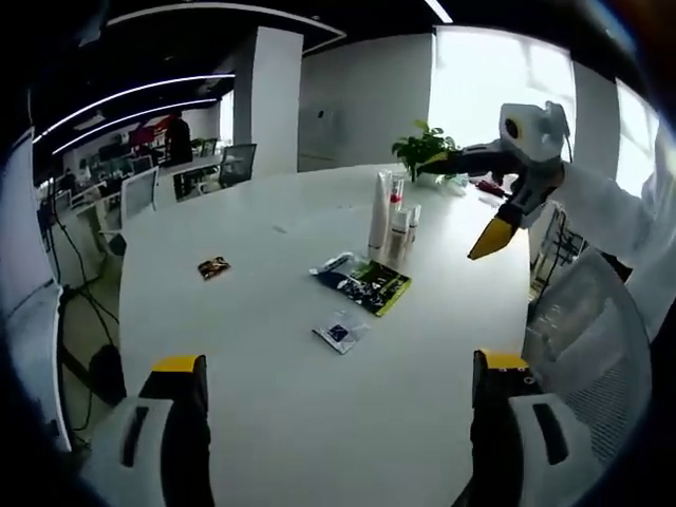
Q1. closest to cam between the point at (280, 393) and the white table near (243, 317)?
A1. the point at (280, 393)

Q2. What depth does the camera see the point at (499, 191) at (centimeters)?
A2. about 124.6cm

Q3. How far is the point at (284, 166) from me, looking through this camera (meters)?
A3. about 2.883m

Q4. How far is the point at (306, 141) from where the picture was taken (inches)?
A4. about 136.5in

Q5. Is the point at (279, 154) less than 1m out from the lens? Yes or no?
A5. no

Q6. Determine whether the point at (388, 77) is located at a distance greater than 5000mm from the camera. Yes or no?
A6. no

